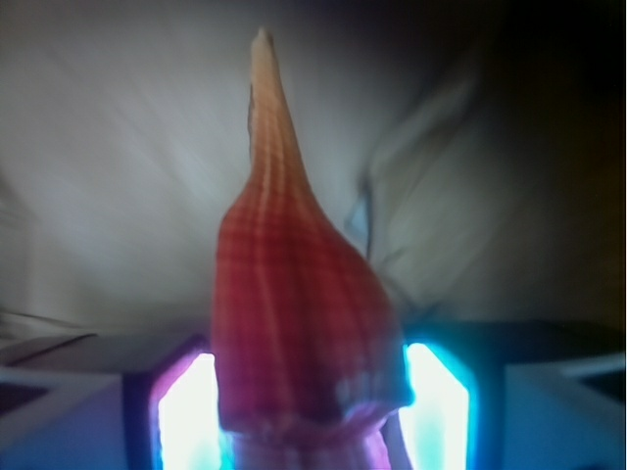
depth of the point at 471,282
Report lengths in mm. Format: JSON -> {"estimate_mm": 108}
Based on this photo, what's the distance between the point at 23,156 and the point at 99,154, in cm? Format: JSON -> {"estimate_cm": 2.2}
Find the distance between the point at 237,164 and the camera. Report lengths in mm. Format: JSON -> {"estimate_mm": 94}
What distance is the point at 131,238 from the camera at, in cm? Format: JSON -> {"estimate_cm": 9.0}
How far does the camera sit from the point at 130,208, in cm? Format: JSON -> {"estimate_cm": 8.9}
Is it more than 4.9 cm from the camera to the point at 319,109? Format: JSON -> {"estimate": true}
